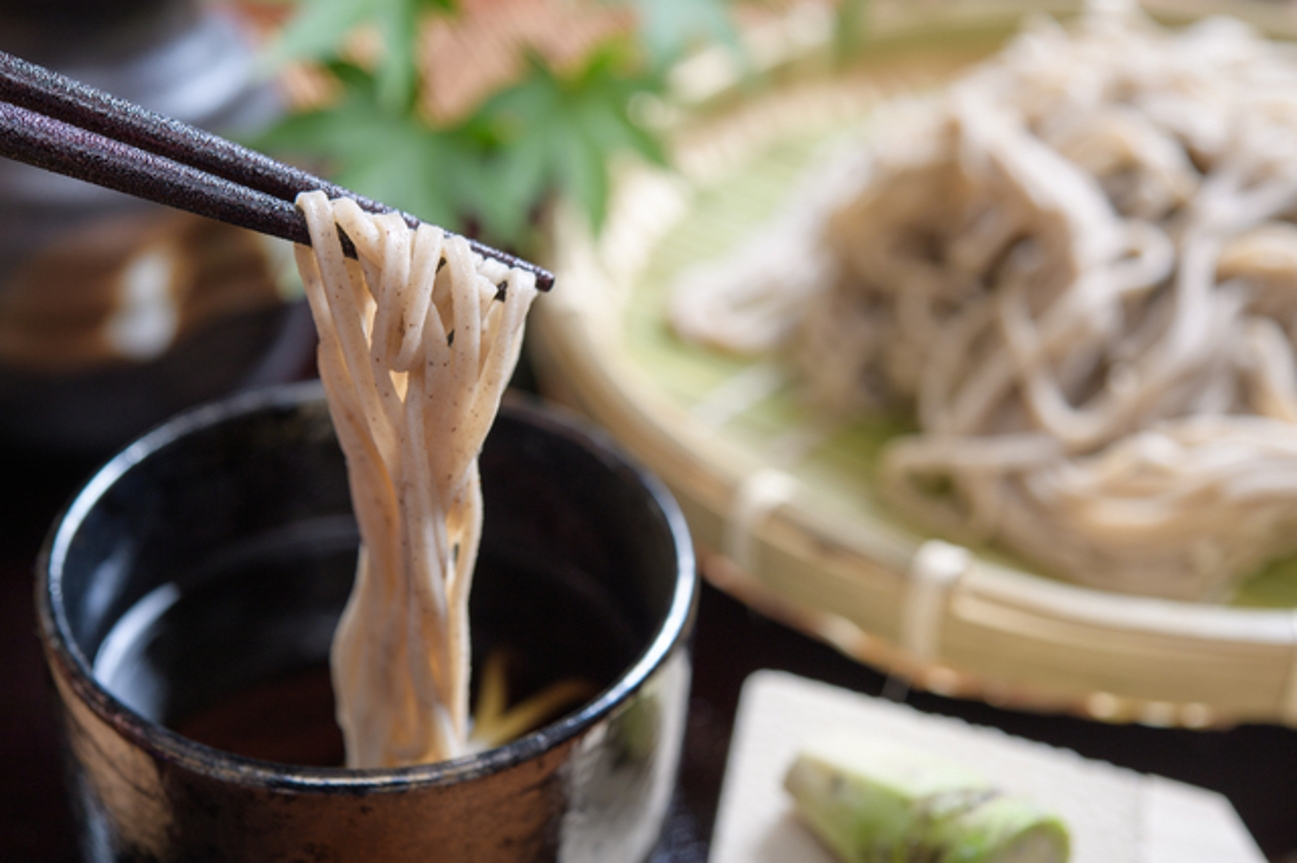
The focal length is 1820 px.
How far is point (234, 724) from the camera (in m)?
0.291
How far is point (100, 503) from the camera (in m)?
0.262
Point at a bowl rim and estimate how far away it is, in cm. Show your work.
Location: (347, 776)
Edge pixels: (43, 618), (694, 606)
Size in pixels = √((694 - 43)² + (618 - 606)²) = 651 px
Physical size ≈ 8.4 cm
Distance = focal length × physical size / size in pixels = 1820 × 8.4 / 651 = 23.5 cm
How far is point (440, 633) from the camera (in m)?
0.258
